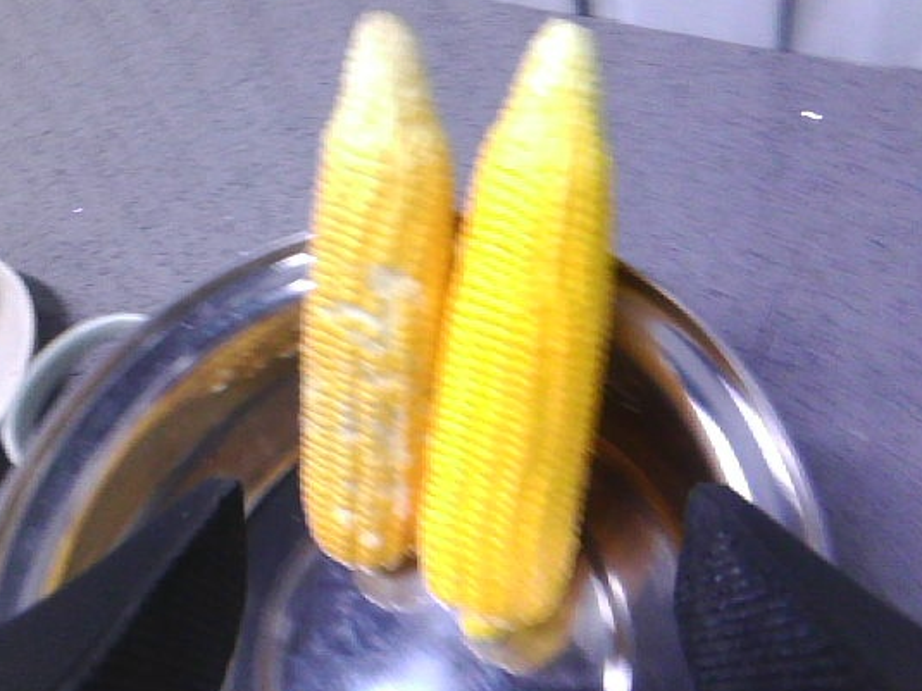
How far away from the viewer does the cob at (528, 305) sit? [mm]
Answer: 239 mm
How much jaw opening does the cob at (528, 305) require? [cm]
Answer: 4.7 cm
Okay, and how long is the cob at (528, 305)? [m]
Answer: 0.201 m
